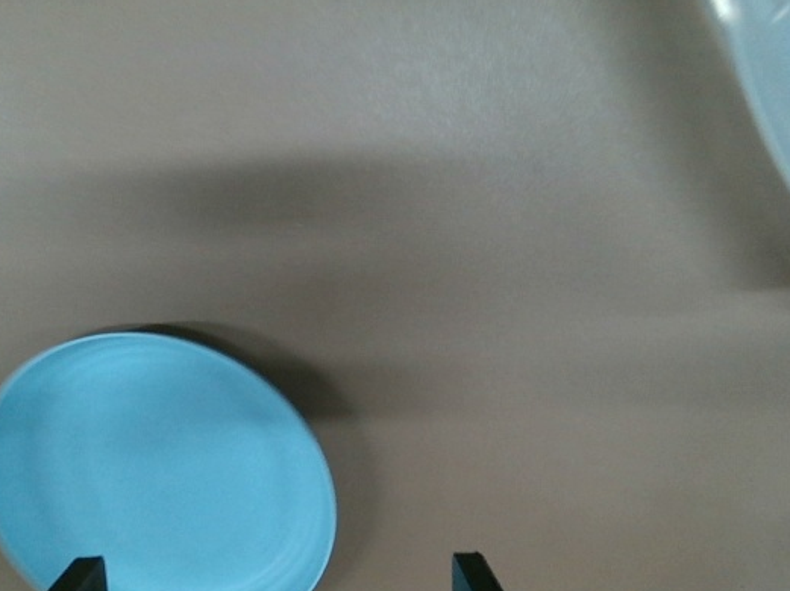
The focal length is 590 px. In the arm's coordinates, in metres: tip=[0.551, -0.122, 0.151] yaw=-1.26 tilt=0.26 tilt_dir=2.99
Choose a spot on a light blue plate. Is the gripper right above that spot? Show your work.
Light blue plate: pixel (140, 450)
Where the gripper would land: (331, 360)
Gap right in the picture ≈ -0.110 m
Gap up in the picture ≈ -0.057 m
Picture right, in the arm's axes = (cos(yaw), sin(yaw)) = (cos(-1.26), sin(-1.26)) = (0.306, -0.952)
Picture up, in the arm's axes = (-sin(yaw), cos(yaw)) = (0.952, 0.306)
Move = gap right * picture right + gap up * picture up = -0.110 * (0.306, -0.952) + (-0.057) * (0.952, 0.306) = (-0.088, 0.087) m
New position = tip + move = (0.551, -0.122) + (-0.088, 0.087) = (0.463, -0.035) m
Length of the move = sqrt((-0.088)^2 + 0.087^2) = 0.124 m
Lined up (within 0.02 m)? 0.124 >= 0.02, so no
